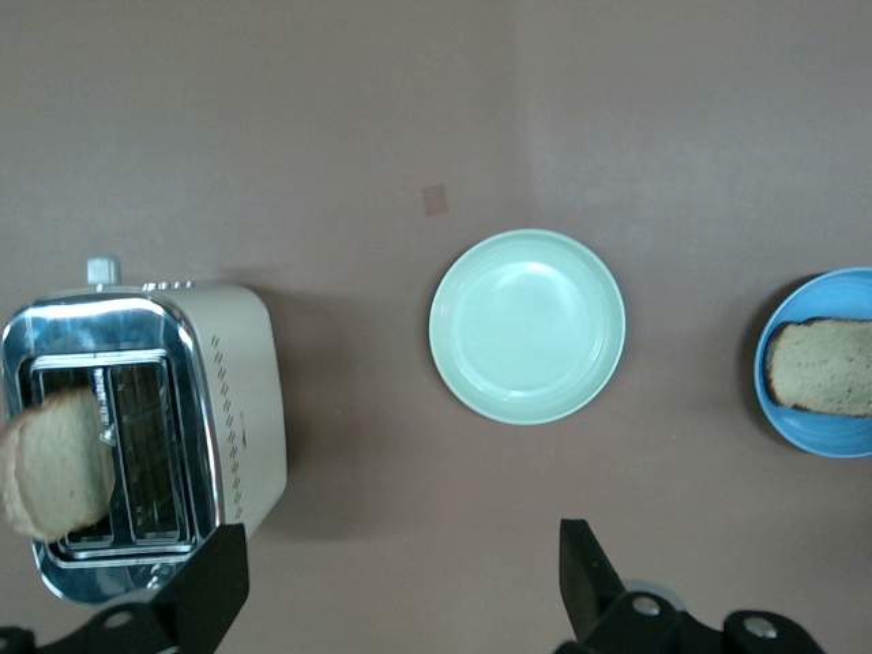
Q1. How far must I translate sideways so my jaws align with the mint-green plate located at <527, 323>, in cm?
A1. right by 10.1cm

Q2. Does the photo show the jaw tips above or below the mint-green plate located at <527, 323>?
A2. below

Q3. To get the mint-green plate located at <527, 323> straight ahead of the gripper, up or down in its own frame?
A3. up

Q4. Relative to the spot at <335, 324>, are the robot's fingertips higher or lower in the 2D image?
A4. lower

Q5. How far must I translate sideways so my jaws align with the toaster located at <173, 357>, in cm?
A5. left by 18.5cm

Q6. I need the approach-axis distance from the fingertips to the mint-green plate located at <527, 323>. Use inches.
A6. 15.5in

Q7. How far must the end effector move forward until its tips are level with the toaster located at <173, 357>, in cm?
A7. 22.3cm

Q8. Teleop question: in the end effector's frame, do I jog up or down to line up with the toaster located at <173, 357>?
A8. up

